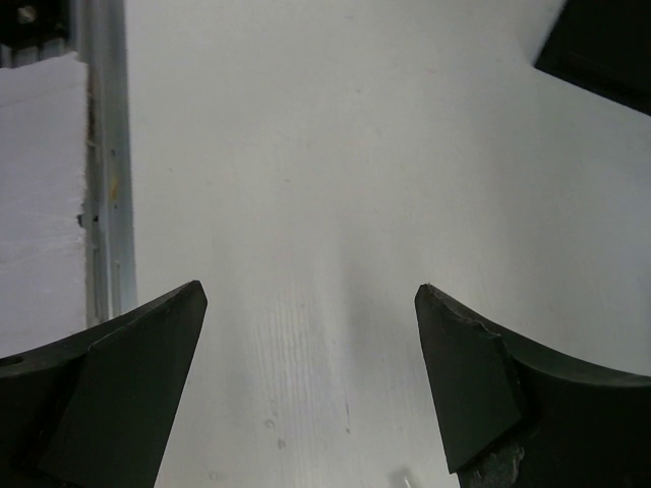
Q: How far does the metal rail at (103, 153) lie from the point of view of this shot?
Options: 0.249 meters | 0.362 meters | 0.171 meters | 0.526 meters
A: 0.362 meters
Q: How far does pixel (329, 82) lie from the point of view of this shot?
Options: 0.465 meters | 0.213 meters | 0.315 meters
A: 0.315 meters
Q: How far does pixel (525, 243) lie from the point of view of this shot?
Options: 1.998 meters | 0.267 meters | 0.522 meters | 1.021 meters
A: 0.267 meters
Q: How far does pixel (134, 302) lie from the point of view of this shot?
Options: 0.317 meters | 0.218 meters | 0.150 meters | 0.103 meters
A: 0.317 meters
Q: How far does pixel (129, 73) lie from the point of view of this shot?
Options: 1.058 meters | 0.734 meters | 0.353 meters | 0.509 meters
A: 0.353 meters
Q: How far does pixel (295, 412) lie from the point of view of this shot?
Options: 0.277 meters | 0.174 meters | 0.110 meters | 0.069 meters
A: 0.277 meters
